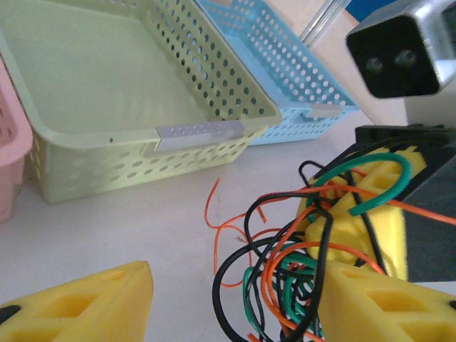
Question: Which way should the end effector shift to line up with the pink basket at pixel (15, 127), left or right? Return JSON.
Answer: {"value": "left"}

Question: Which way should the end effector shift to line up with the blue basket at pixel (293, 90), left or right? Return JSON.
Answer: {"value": "right"}

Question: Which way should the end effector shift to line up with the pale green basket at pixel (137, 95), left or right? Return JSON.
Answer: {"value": "left"}

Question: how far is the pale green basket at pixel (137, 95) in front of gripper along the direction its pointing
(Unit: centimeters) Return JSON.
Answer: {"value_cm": 24.5}

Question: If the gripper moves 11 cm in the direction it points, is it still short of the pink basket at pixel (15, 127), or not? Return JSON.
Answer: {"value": false}

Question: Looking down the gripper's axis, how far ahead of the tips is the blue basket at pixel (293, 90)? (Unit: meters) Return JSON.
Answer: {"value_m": 0.435}

